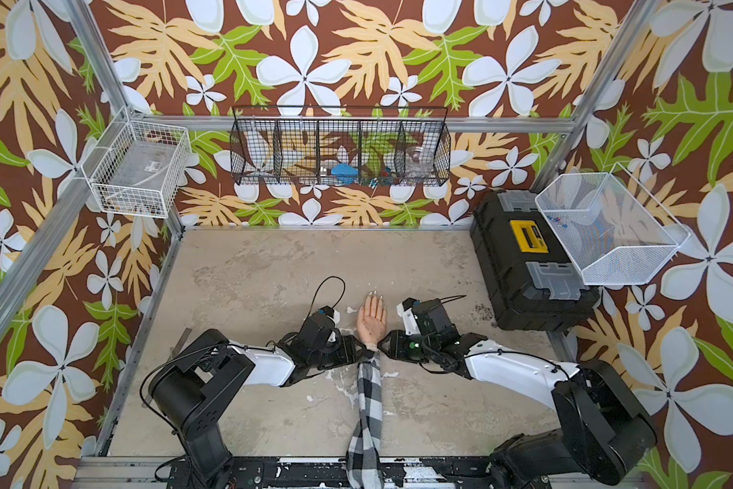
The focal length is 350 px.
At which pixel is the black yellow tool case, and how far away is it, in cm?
(532, 283), 86.9 cm
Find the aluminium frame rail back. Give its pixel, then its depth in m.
(208, 123), 0.937 m
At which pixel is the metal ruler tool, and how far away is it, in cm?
(175, 351), 95.0 cm
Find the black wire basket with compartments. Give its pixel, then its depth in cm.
(307, 145), 100.2 cm
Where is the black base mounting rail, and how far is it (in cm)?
(222, 478), 65.8 cm
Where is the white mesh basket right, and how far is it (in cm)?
(610, 229), 84.5 cm
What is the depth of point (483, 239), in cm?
106.4
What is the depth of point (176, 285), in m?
1.108
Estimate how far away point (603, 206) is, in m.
0.871
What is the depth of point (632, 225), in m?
0.786
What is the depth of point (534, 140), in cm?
101.1
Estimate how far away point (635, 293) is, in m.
0.776
